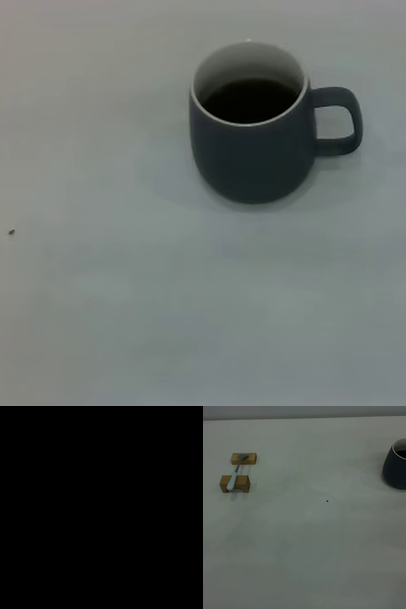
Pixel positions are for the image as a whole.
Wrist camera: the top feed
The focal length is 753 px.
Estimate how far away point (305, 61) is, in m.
0.656
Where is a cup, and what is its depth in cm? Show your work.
Pixel: (248, 151)
Endpoints: (221, 49), (306, 178)
Span in pixels = √((306 - 221)² + (178 - 49)²) = 154 px
Real span ≈ 11.3 cm
Depth = focal length × real span / span in pixels = 753 × 11.3 / 154 = 55.3 cm
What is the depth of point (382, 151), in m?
0.607
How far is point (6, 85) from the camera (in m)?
0.643
